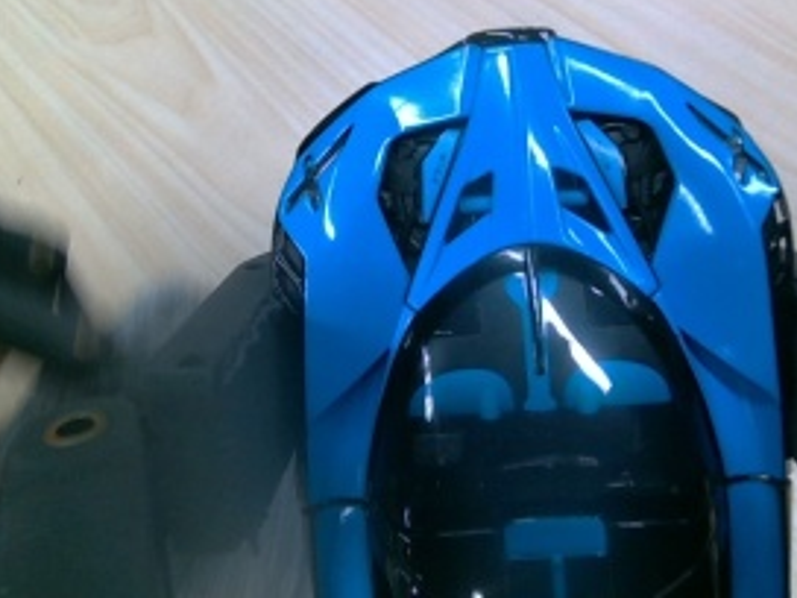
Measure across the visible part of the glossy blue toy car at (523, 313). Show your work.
Physical size ≈ 5.4 cm
Endpoints: (294, 313), (775, 313)
Size in the image = 775 − 294 = 481 px
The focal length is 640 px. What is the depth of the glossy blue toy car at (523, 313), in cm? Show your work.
Depth = focal length × physical size ÷ size in the image = 640 × 5.4 ÷ 481 = 7.2 cm
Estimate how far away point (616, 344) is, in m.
0.068
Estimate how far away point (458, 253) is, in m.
0.071
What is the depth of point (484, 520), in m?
0.066
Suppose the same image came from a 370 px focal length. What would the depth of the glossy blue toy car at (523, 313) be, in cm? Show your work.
Depth = focal length × physical size ÷ size in the image = 370 × 5.4 ÷ 481 = 4.2 cm
